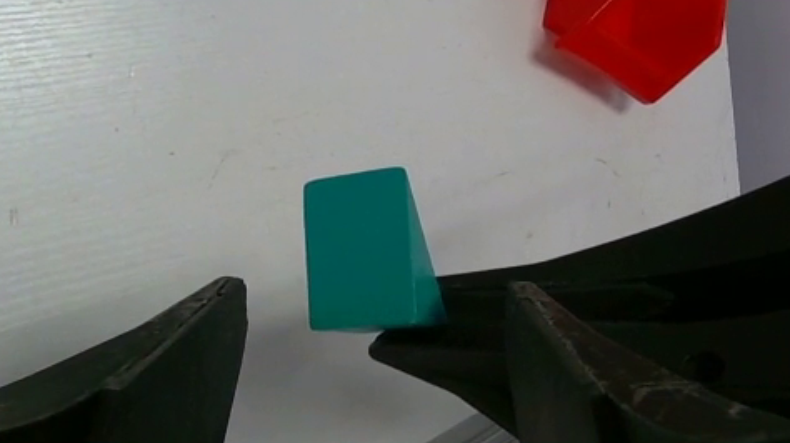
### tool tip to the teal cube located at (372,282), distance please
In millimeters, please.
4mm

